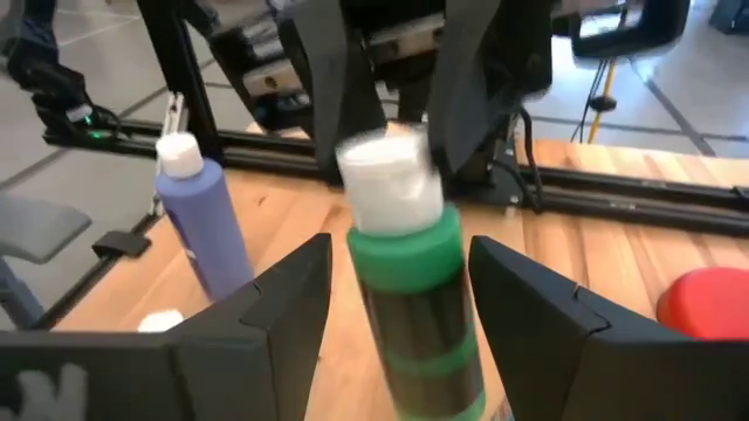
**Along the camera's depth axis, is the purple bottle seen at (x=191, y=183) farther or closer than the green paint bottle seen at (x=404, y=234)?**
farther

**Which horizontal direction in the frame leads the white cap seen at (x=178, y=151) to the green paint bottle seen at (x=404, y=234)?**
right

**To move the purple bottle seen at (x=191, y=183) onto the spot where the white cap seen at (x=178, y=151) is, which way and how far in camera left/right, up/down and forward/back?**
left 4 mm, up 22 mm, back 11 mm

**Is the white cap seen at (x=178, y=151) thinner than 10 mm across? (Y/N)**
N

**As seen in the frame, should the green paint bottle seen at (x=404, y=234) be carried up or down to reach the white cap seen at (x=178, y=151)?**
up

